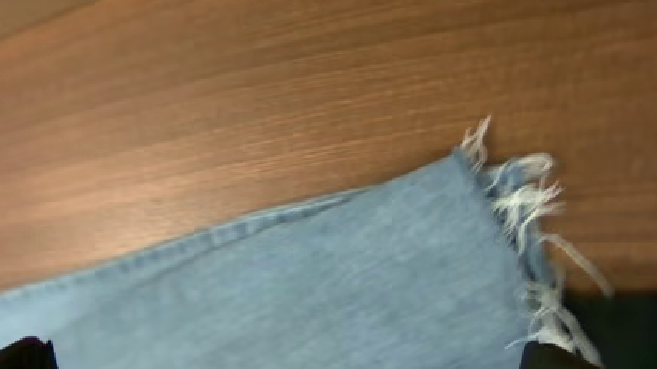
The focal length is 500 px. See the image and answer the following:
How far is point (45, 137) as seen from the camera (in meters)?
0.401

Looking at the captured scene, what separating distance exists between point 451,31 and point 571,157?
0.314ft

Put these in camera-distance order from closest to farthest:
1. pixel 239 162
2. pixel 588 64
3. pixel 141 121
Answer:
pixel 588 64 < pixel 239 162 < pixel 141 121

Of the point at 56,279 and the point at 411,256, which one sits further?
the point at 56,279

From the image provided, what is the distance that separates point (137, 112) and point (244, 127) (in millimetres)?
96

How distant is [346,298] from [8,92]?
358 mm

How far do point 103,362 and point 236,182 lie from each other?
0.163 meters

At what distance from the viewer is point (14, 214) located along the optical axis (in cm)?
40.0

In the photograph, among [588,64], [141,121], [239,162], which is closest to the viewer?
[588,64]

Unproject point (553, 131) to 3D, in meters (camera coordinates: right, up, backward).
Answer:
(0.116, 0.028, -0.269)

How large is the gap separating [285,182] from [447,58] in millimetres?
121

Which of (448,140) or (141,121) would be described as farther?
(141,121)

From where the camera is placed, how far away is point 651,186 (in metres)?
0.250

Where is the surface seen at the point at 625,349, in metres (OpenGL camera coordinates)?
(0.131, -0.073, -0.233)

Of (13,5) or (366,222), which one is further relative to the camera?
(13,5)

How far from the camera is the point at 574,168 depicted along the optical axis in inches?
10.36

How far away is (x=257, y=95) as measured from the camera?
335 mm

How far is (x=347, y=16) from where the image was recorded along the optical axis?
320 mm

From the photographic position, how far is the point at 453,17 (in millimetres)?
296

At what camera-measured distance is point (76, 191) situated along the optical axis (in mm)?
380

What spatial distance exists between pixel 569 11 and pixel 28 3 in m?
0.391

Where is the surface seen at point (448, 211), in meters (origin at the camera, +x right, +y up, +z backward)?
(0.064, -0.014, -0.276)

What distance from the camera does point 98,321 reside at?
0.353m
